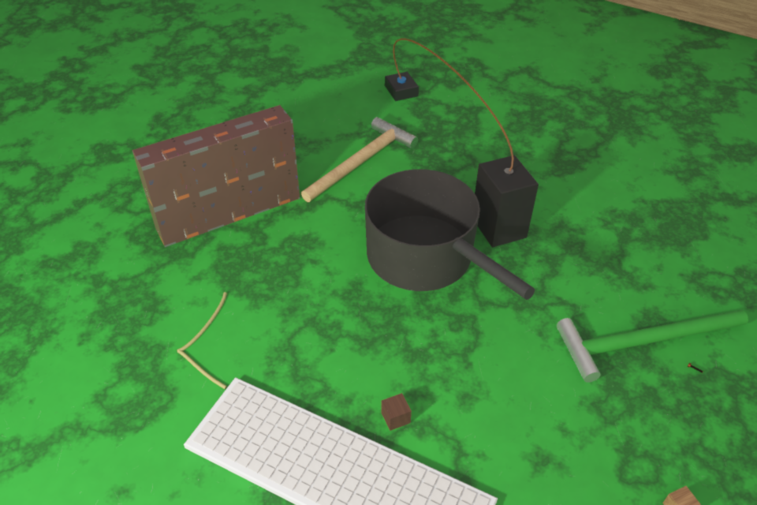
Distance from camera: which is greater, the box @ x=219, y=173 or the cube @ x=396, y=411? -> the box
How far into the scene is the pot @ x=426, y=222, counting from the camera? -> 138 cm
Guess how far the spot at x=486, y=218 is from the lens. -> 133 cm
For this image, determine the depth of the keyboard @ x=316, y=456. -> 102 cm
What's the depth to the spot at x=315, y=191? -> 141 cm
